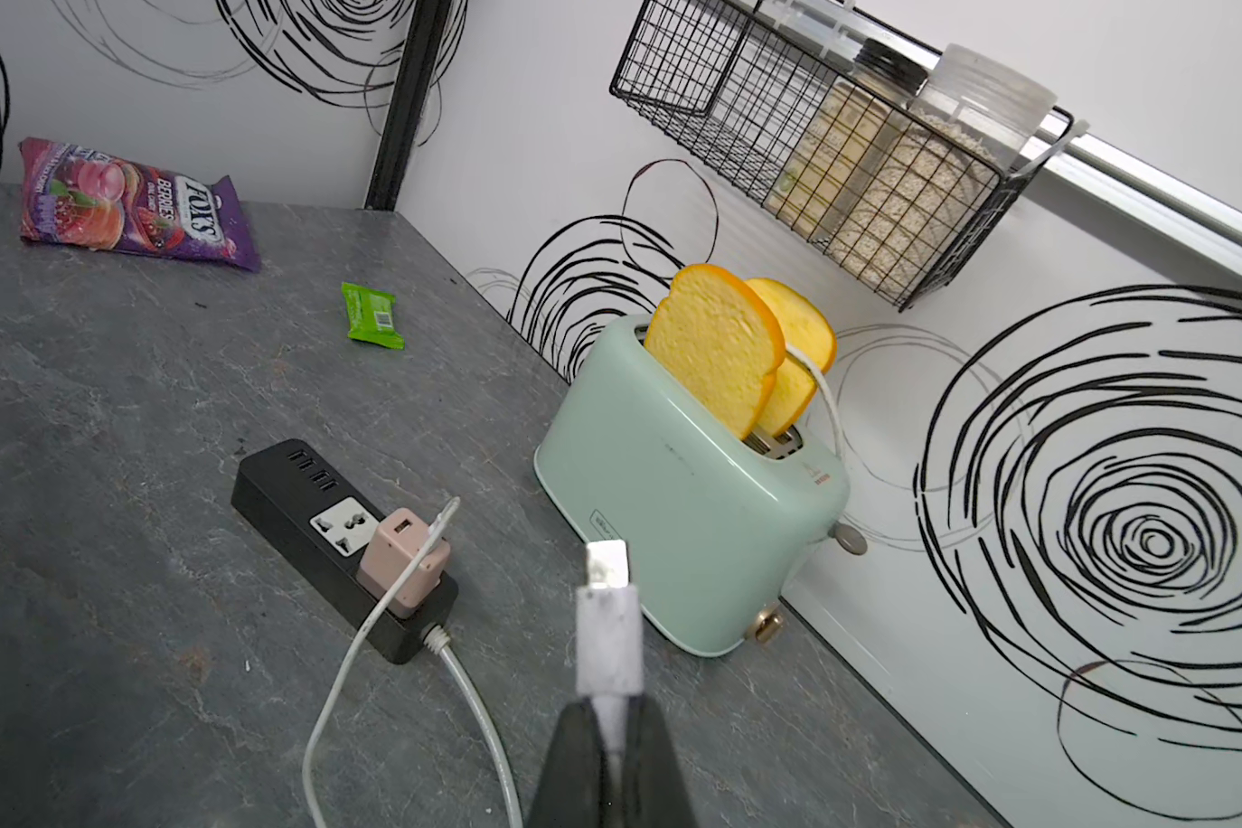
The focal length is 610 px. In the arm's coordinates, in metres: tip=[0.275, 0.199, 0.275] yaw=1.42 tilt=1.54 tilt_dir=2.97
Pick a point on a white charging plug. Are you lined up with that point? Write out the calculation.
White charging plug: at (606, 616)
Where the gripper would land if lowered vertically: (612, 730)
Offset right in the image ≈ -0.008 m
Offset up in the image ≈ 0.007 m
Image right, in the arm's axes = (cos(yaw), sin(yaw)) = (cos(1.42), sin(1.42)) = (0.150, 0.989)
Image up, in the arm's axes = (-sin(yaw), cos(yaw)) = (-0.989, 0.150)
Move = offset right × image right + offset up × image up = -0.008 × (0.150, 0.989) + 0.007 × (-0.989, 0.150) = (-0.008, -0.007) m
Target = tip + move = (0.275, 0.199) + (-0.008, -0.007) = (0.267, 0.192) m
Distance to move = √((-0.008)² + (-0.007)²) = 0.011 m
Lined up (within 0.02 m)? 0.011 < 0.02, so yes
